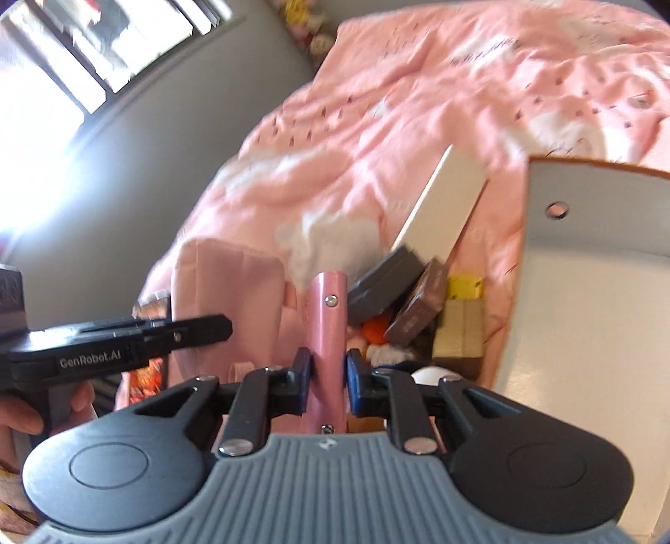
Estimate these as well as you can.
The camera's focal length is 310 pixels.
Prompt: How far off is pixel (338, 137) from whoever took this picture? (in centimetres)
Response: 55.5 centimetres

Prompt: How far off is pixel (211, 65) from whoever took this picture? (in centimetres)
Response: 131.2 centimetres

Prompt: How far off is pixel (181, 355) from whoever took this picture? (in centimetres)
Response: 18.4 centimetres

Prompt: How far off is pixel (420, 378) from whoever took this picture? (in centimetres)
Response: 23.3 centimetres

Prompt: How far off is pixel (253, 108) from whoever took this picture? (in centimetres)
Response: 157.8 centimetres

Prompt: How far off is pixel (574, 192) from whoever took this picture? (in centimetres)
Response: 22.4 centimetres

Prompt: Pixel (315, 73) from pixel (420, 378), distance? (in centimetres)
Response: 227.1 centimetres

